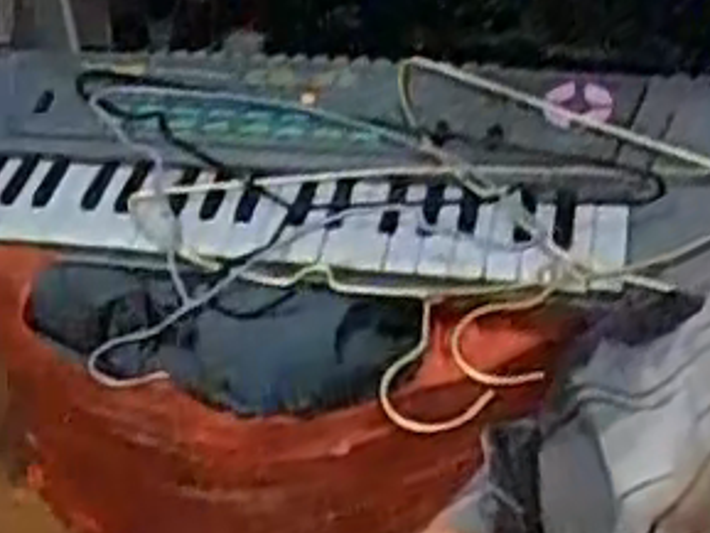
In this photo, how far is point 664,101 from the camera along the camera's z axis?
885 millimetres

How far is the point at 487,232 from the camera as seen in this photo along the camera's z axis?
816 mm

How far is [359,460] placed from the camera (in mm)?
809

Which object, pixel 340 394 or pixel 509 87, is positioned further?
pixel 509 87

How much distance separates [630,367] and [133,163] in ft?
1.948

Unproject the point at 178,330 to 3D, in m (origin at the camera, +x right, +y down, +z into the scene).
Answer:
(-0.101, 0.037, 0.783)

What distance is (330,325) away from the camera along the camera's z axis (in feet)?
2.594

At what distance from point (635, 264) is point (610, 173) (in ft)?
0.240

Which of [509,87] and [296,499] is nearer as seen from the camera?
[296,499]

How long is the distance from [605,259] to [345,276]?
0.148m

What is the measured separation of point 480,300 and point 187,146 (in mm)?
241

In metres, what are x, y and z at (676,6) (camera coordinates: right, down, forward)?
(0.206, -0.167, 0.918)

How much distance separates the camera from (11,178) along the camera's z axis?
91.3 cm

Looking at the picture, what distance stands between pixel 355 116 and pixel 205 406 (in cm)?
23.3

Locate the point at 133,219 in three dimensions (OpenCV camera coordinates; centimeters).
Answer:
(-14.1, -3.0, 86.8)

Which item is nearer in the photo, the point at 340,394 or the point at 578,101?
the point at 340,394

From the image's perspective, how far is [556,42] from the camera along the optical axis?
0.942 metres

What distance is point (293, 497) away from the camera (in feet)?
2.692

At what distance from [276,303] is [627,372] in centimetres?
44.6

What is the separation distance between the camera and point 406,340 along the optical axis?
2.599ft

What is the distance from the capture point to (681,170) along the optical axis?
845 mm
